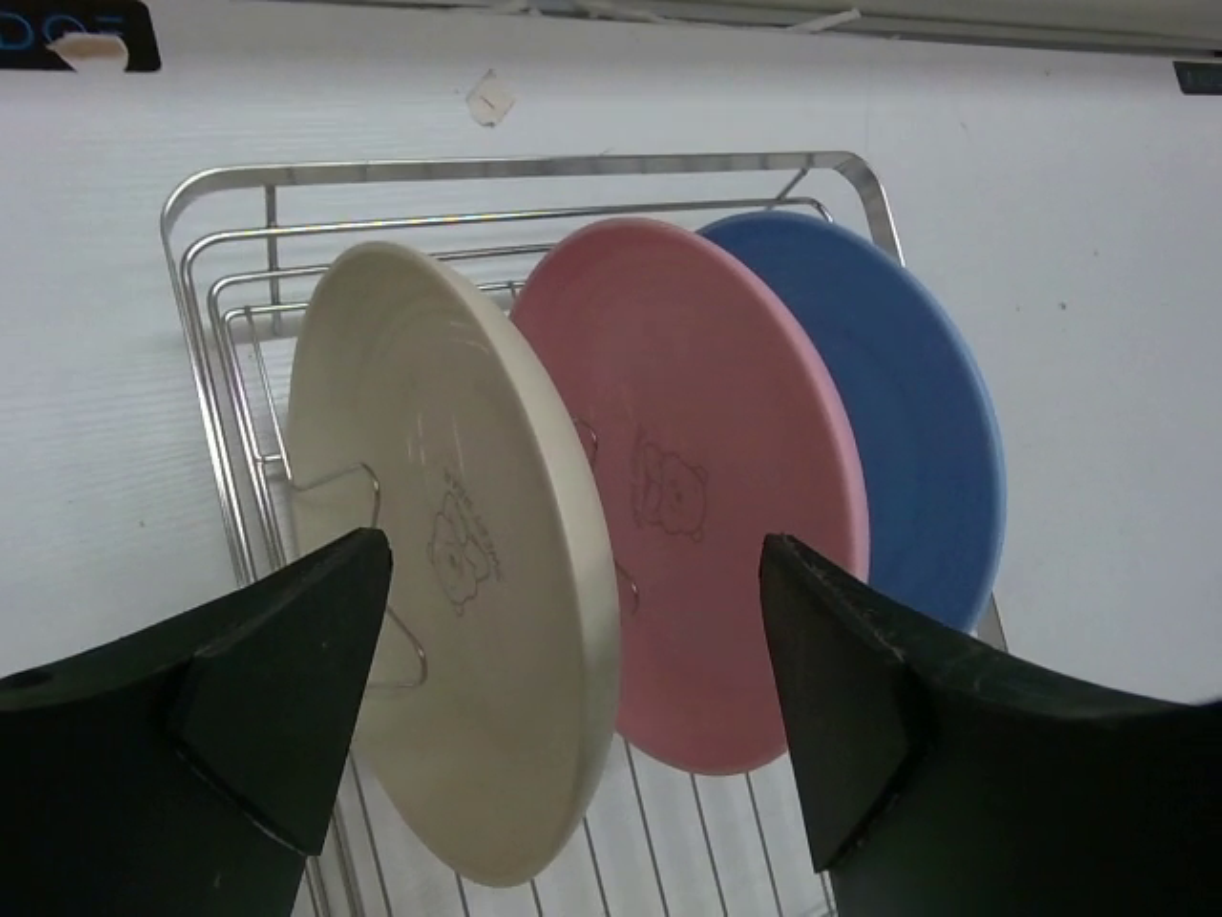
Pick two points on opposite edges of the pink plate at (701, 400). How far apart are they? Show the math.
Physical size ≈ 17.3 cm
Edge pixels: (643, 221), (779, 754)
Apparent size = sqrt((779 - 643)^2 + (754 - 221)^2) = 550 px
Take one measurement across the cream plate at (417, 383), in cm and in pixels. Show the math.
Physical size ≈ 17.5 cm
Edge pixels: (367, 245), (548, 862)
Apparent size = sqrt((548 - 367)^2 + (862 - 245)^2) = 643 px
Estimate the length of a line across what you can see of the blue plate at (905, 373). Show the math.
Physical size ≈ 14.4 cm
Edge pixels: (798, 215), (986, 605)
Apparent size = sqrt((986 - 798)^2 + (605 - 215)^2) = 433 px
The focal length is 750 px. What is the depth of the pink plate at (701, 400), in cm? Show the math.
Depth = focal length * physical size / apparent size = 750 * 17.3 / 550 = 23.6 cm
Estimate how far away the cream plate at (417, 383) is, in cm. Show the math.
Depth = focal length * physical size / apparent size = 750 * 17.5 / 643 = 20.4 cm
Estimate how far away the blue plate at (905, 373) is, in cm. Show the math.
Depth = focal length * physical size / apparent size = 750 * 14.4 / 433 = 24.9 cm
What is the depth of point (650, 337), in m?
0.258
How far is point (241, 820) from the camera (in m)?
0.092
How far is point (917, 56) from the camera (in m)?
0.557
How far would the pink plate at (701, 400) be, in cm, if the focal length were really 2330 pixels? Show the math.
Depth = focal length * physical size / apparent size = 2330 * 17.3 / 550 = 73.3 cm
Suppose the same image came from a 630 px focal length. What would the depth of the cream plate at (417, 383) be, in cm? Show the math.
Depth = focal length * physical size / apparent size = 630 * 17.5 / 643 = 17.1 cm
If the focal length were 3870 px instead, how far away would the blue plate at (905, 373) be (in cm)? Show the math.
Depth = focal length * physical size / apparent size = 3870 * 14.4 / 433 = 128.7 cm
